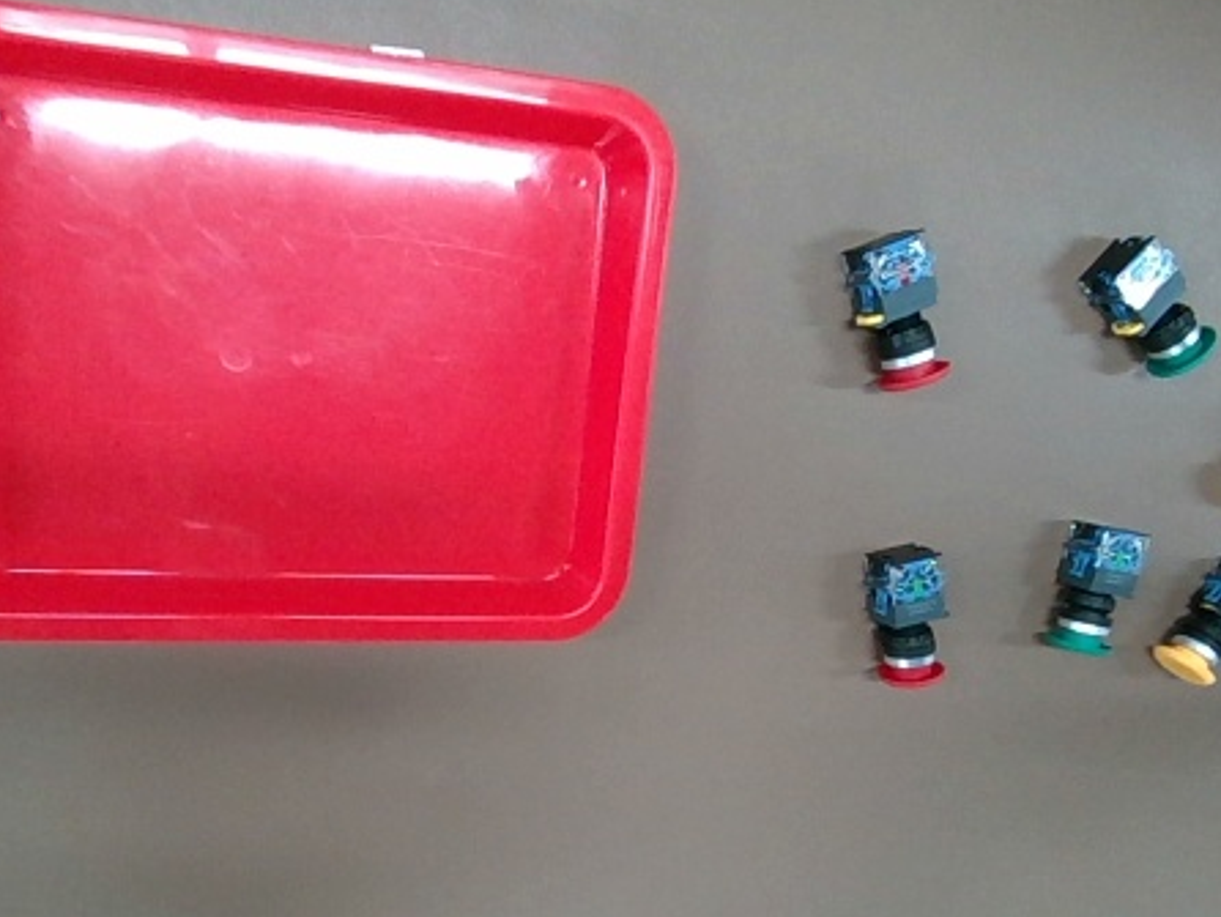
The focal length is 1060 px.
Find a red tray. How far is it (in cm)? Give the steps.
Location: (275, 329)
Edge pixels: (275, 42), (275, 636)
Span in the image = 636 - 42 = 594 px
Physical span ≈ 25.9 cm
Distance from the camera = focal length · physical span / span in the image = 1060 · 25.9 / 594 = 46.2 cm
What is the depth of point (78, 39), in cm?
41.4
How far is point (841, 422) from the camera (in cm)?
58.3
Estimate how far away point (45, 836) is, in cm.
53.6
